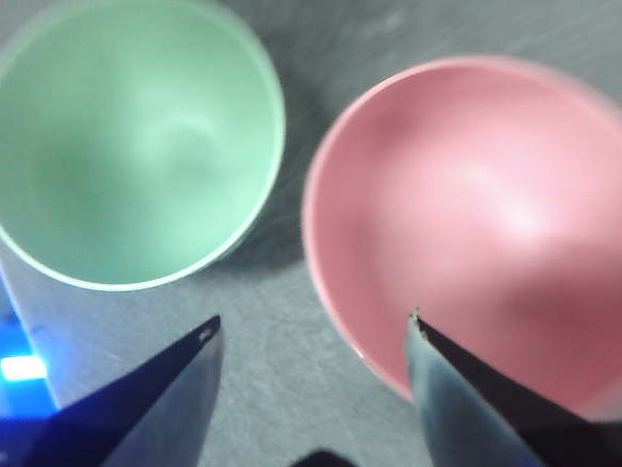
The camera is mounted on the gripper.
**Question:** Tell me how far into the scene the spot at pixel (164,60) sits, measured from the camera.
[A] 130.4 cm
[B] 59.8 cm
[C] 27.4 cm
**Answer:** [C] 27.4 cm

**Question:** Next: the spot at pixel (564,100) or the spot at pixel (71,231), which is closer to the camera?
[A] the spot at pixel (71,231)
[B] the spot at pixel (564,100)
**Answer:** [B] the spot at pixel (564,100)

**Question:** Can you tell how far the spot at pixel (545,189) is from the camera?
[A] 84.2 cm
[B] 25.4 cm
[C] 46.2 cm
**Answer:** [B] 25.4 cm

